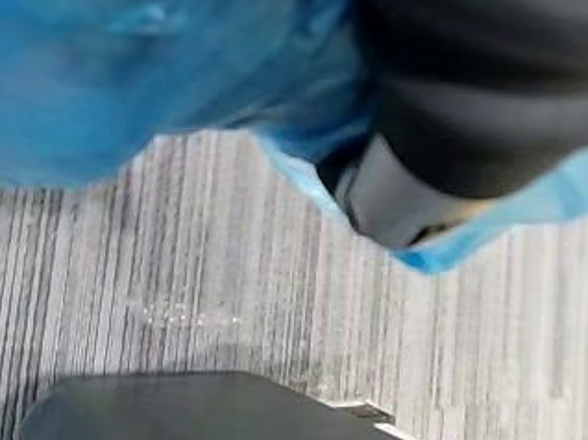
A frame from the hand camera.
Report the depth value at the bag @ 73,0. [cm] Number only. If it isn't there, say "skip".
7.8
